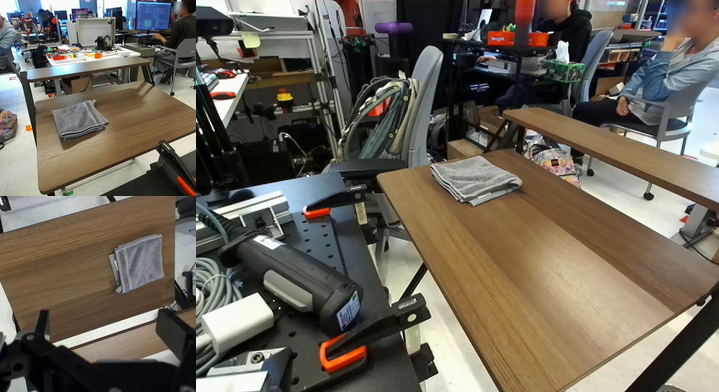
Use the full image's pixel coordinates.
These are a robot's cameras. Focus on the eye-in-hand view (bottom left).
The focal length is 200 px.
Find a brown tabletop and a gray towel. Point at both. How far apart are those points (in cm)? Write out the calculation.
Brown tabletop: at (56, 269), depth ≈ 69.4 cm
Gray towel: at (142, 264), depth ≈ 76.0 cm
Difference in the image plane ≈ 32.4 cm
Depth difference = 76.0 - 69.4 = 6.6 cm
Distance = sqrt(difference in the image plane^2 + depth difference^2) = sqrt(32.4^2 + 6.6^2) = 33.1 cm
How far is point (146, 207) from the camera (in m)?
0.68
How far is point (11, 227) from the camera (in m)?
1.22
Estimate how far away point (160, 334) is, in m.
0.16
